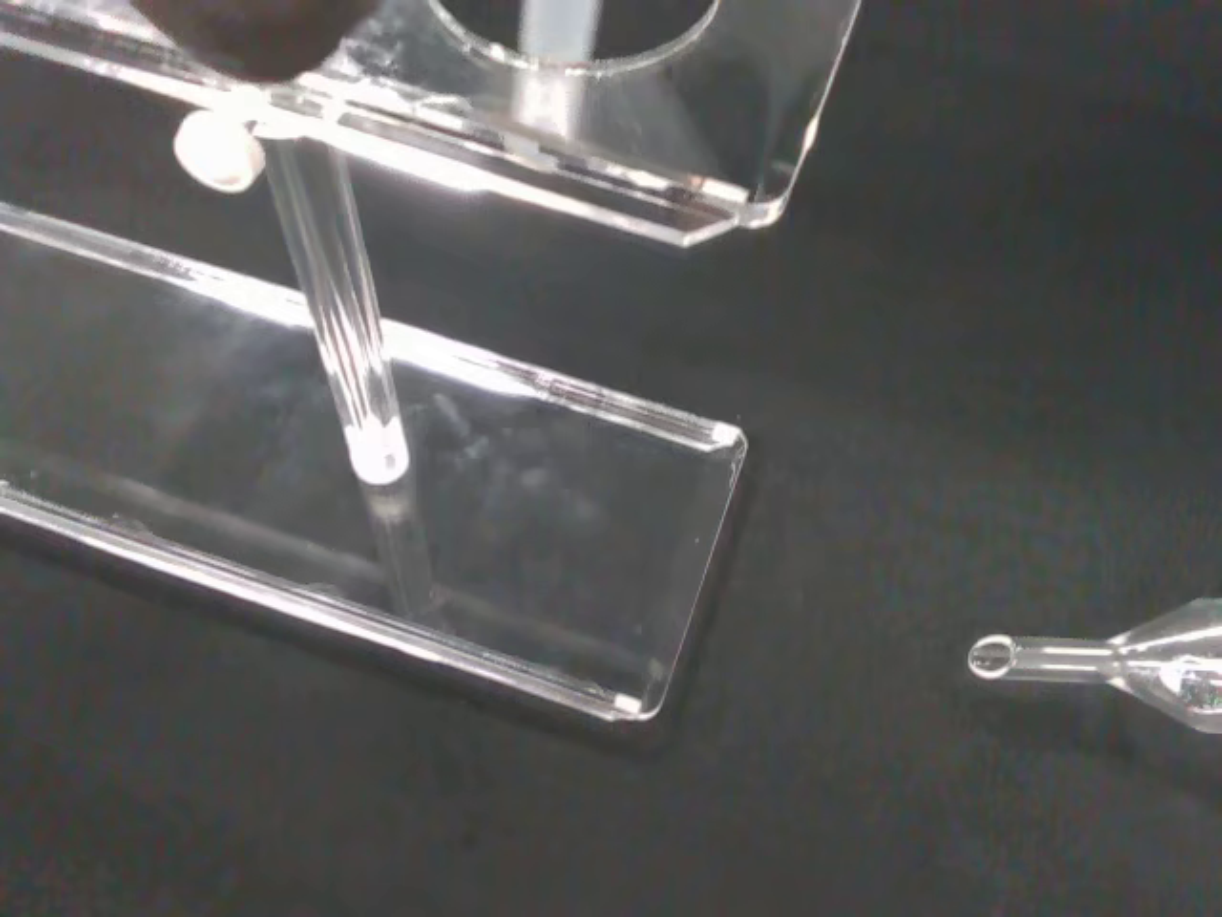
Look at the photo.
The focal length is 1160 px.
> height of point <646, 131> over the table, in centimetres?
It's 19 cm up.
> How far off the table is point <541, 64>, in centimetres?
It's 19 cm up.
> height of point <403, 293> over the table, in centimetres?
It's 0 cm up.
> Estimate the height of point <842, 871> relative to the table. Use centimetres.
Its height is 0 cm.
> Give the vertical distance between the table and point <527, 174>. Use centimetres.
Its height is 18 cm.
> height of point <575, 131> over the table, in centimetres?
Its height is 19 cm.
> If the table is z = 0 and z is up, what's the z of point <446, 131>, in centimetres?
Its height is 18 cm.
